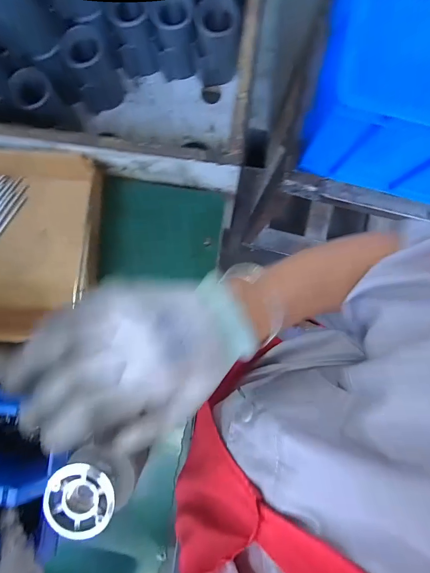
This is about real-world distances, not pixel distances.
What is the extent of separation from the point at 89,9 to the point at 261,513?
830 mm

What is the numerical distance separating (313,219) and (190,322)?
94.8 cm

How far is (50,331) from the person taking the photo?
16.0cm

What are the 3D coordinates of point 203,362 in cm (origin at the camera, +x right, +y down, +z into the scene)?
(-0.7, 4.7, 18.0)

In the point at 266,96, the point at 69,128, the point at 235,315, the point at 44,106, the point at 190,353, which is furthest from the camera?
the point at 69,128

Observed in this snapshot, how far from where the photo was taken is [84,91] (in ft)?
1.956

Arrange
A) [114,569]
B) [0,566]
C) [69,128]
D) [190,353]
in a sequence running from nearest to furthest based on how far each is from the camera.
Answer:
1. [190,353]
2. [0,566]
3. [114,569]
4. [69,128]

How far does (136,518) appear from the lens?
20.70 inches

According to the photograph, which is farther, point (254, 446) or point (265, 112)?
point (265, 112)

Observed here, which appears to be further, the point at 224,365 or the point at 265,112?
the point at 265,112

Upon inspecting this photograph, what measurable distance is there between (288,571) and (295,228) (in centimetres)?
95.3

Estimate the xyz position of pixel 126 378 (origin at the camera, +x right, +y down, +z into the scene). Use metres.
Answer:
(-0.047, 0.049, 0.153)

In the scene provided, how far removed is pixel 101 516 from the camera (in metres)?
0.334

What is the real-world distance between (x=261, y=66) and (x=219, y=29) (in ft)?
0.783

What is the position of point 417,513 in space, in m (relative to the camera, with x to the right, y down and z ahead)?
(0.083, 0.093, 0.119)

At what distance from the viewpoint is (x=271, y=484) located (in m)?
0.186

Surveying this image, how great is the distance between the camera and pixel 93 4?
568 millimetres

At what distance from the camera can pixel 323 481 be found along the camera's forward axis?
0.156 m

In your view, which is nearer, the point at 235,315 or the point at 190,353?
the point at 190,353

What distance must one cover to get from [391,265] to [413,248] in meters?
0.020

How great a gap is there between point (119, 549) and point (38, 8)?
965mm

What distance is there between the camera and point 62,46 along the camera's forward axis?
55.2 cm

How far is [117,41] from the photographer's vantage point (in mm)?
608
